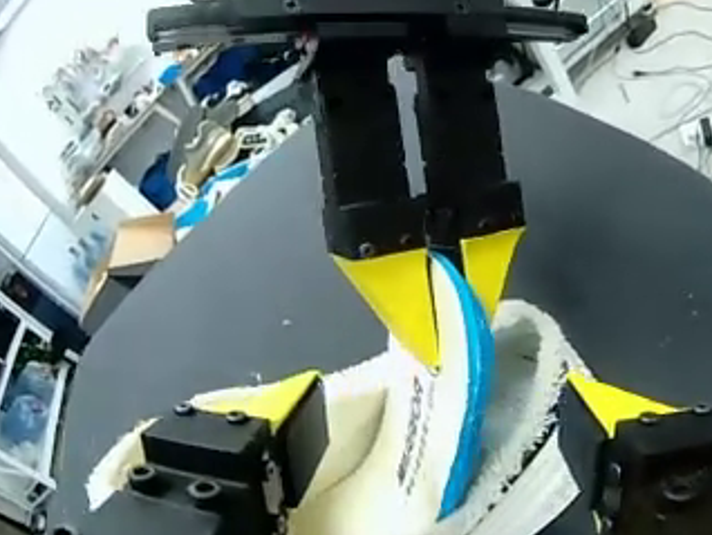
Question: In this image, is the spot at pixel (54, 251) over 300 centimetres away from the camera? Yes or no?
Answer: Yes

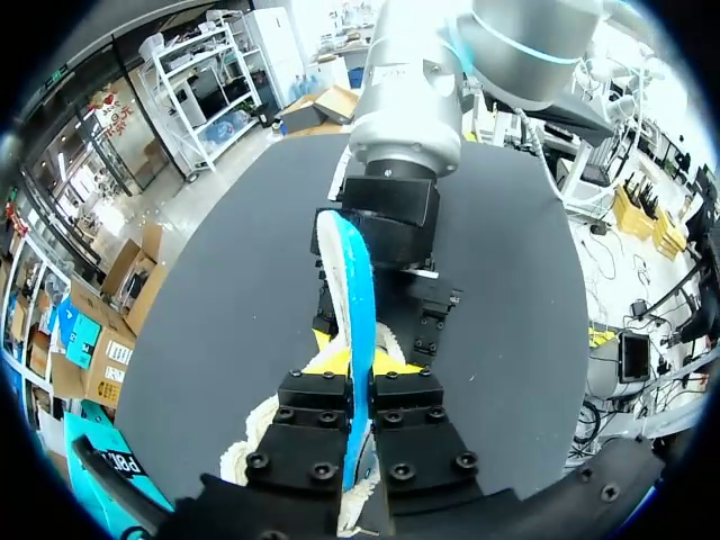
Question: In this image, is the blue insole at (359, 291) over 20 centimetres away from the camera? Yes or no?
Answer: No

